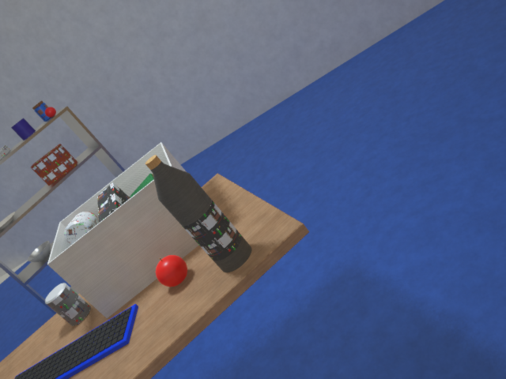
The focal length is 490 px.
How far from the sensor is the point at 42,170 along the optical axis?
9.589 ft

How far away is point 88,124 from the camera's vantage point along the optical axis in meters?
4.78

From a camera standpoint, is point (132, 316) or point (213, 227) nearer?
point (213, 227)

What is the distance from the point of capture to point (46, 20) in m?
4.29

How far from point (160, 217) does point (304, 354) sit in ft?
3.17

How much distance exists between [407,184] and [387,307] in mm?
745

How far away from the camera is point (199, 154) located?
482.8 cm

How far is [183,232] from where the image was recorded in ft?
4.31

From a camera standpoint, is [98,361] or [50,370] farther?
[50,370]

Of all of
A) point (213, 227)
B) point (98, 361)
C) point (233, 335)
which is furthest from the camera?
point (233, 335)

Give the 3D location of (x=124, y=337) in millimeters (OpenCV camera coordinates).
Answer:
(-303, 349, 1158)

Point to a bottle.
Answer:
[199, 215]

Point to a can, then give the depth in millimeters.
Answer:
[68, 304], 1383 millimeters

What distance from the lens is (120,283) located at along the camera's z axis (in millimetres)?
1308

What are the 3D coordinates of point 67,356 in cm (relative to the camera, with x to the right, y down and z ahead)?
(-47.3, 42.7, 125.5)

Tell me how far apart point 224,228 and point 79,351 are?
513 millimetres

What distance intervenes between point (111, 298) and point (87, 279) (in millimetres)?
85

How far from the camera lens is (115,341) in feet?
3.82

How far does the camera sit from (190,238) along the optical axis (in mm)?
1323
